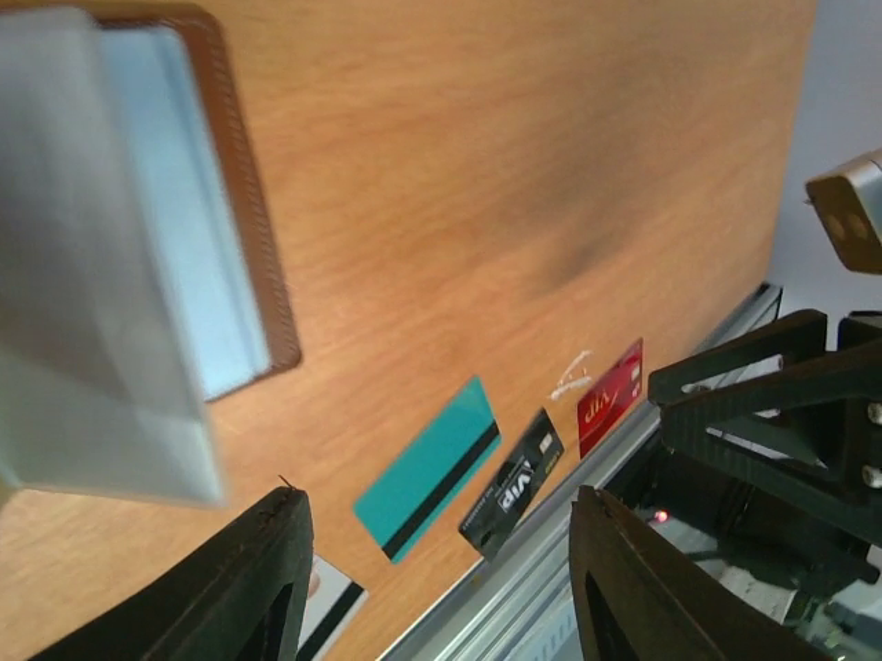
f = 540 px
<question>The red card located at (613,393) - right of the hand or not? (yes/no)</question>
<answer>yes</answer>
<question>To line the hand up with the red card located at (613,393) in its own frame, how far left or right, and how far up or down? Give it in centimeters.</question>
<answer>Shift 12.0 centimeters right and 13.6 centimeters down.</answer>
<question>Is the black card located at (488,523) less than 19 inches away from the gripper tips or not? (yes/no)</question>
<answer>yes</answer>
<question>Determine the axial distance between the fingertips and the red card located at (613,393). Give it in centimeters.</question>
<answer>About 25.2 centimeters, forward only.</answer>
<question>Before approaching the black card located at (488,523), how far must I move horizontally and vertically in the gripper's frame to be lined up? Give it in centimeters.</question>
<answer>It's 2.7 centimeters right and 16.4 centimeters down.</answer>
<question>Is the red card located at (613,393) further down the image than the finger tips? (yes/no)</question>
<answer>No.</answer>
